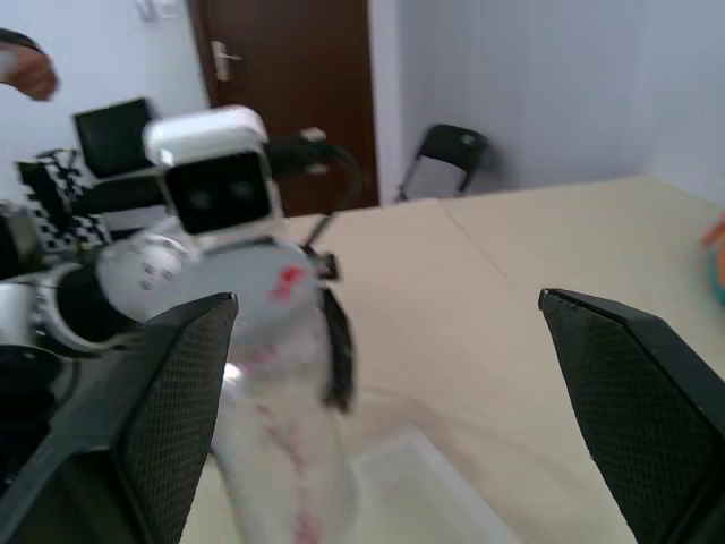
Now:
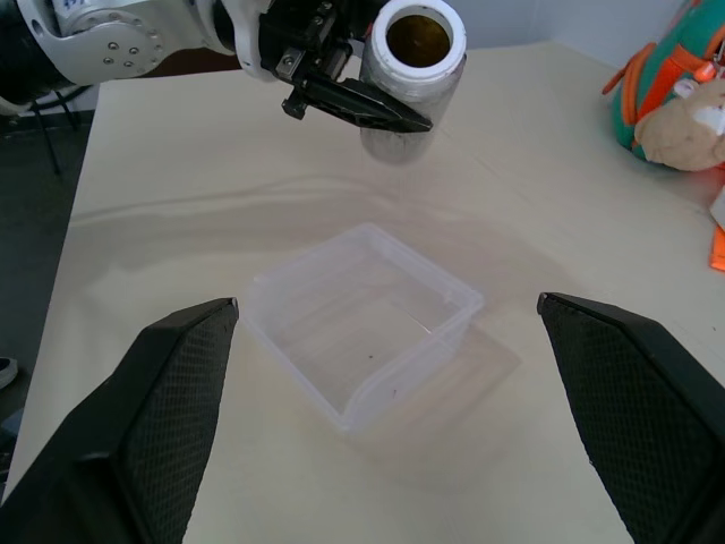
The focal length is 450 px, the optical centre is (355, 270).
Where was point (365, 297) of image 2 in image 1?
[419, 507]
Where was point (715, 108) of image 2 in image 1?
out of view
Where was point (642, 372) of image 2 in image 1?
on the gripper
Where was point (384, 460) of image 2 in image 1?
out of view
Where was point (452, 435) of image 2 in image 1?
out of view
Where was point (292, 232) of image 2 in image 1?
[354, 414]
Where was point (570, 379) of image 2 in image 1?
on the gripper
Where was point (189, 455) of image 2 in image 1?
on the gripper
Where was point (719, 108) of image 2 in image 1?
out of view
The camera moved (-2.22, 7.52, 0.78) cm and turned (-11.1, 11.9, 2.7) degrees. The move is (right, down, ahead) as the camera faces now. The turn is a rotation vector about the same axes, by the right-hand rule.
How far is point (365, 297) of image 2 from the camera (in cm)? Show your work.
In image 1: (419, 507)
Lens distortion: small
With the camera's turn undone = (419, 507) rotated by (11.1, -11.9, -2.7) degrees = (332, 402)
Disparity in y = 402 - 297 = 105 px
Pixels from centre = 402 - 270 = 132 px
Depth = (focal length × move down - pixels from centre × move ahead) / disparity = (450 × 7.52 - 132 × 0.78) / 105 = (3384 - 102.96) / 105 = 3281.04 / 105 = 31.2 cm
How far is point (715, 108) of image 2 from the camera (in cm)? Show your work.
In image 1: out of view, so can't triangulate
Estimated depth ≈ 35.8 cm
